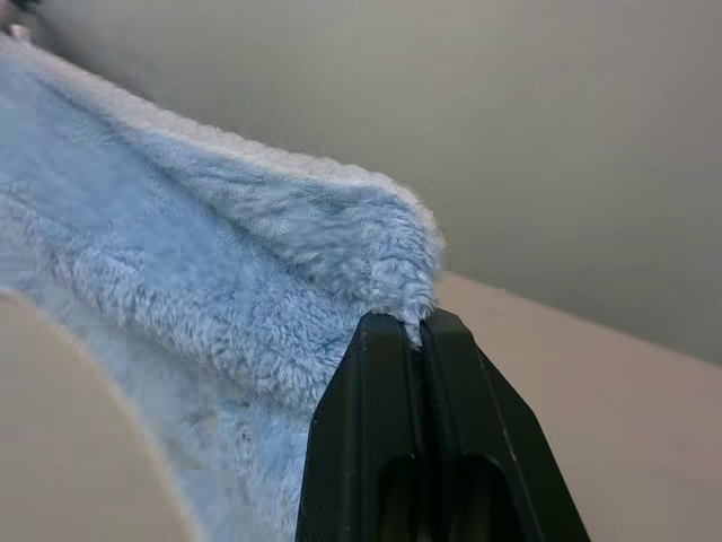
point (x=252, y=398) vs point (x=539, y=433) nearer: Point (x=539, y=433).
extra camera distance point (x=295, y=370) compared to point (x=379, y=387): 3.4 centimeters.
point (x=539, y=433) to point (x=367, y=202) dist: 5.8 centimeters.
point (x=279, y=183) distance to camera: 11.2 centimeters.
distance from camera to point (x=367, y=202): 10.1 centimeters.
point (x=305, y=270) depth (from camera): 11.0 centimeters.
